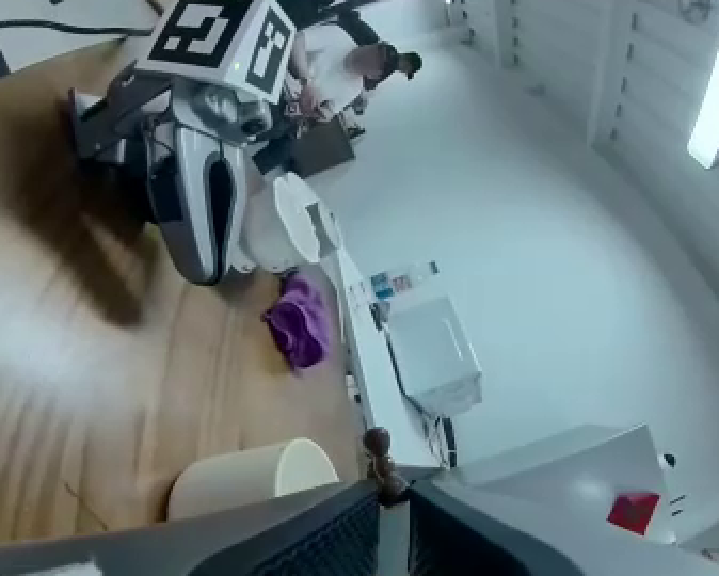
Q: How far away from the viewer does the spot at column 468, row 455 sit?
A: about 142.7 centimeters
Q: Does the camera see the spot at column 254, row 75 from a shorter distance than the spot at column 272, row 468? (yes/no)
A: no
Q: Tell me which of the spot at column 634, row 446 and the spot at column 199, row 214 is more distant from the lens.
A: the spot at column 634, row 446
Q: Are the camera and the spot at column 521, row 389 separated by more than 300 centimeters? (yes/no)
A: no
